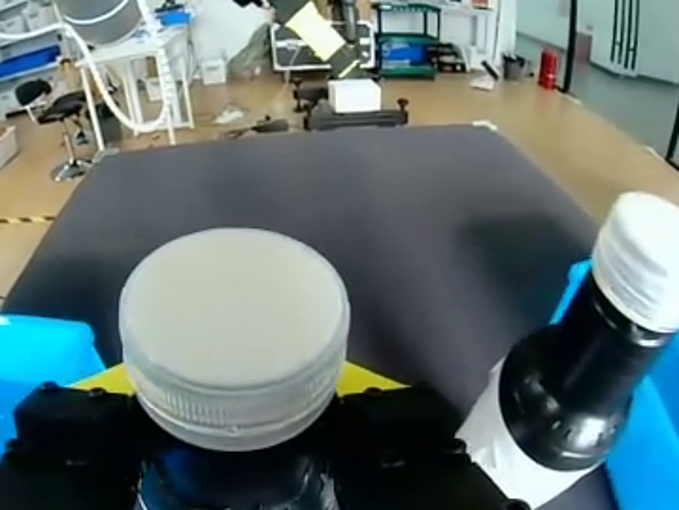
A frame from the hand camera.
is the point at x=444, y=146 behind the point at x=174, y=459 depth-wise
Answer: yep
Find the depth of the point at x=249, y=322. Answer in millimeters.
Answer: 67 millimeters
Work out how far the point at x=78, y=352 is from the point at x=436, y=197. Answer in millimeters.
Answer: 409 millimeters
Say which is more distant from the camera: the point at x=436, y=197 or the point at x=78, y=352.
Answer: the point at x=436, y=197
how far the point at x=297, y=176 from the point at x=174, y=459
Answer in millimeters.
Answer: 453 millimeters
Work out how far the point at x=297, y=176 is from the camera's viewpoint. Answer in millimeters.
Answer: 499 millimeters
